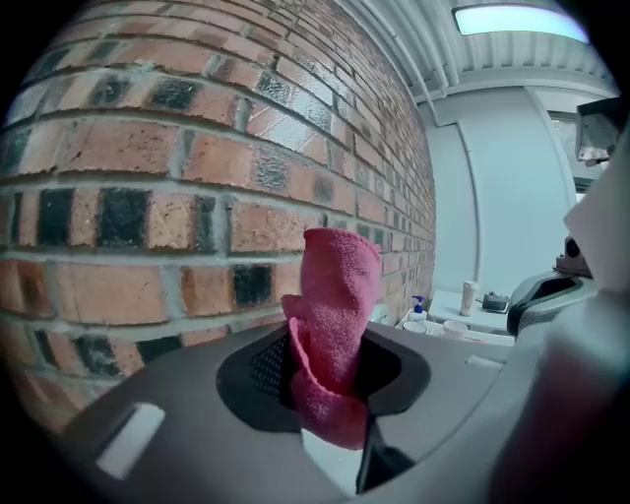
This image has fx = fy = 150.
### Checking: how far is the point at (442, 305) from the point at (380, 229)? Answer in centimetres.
86.6

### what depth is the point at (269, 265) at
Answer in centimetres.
15.1

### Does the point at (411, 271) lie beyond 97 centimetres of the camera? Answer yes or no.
no

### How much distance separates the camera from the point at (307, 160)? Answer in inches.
6.8

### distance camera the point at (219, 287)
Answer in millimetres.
118

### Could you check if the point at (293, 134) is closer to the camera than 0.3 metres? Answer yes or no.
yes

